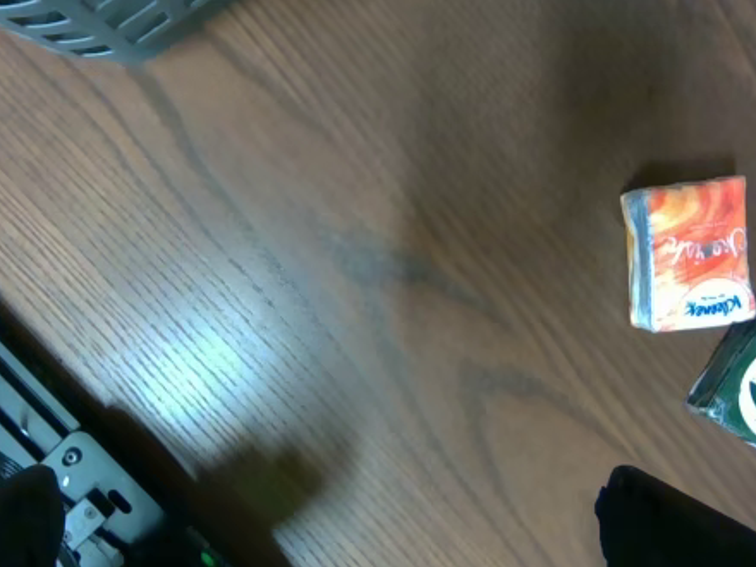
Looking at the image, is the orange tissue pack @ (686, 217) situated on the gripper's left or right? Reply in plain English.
For alignment with the orange tissue pack @ (686, 217), the direction of travel is right.

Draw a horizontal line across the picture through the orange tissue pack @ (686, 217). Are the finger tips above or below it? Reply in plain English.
In the picture, the finger tips are below the orange tissue pack @ (686, 217).

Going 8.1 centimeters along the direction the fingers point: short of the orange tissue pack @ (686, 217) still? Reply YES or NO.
YES

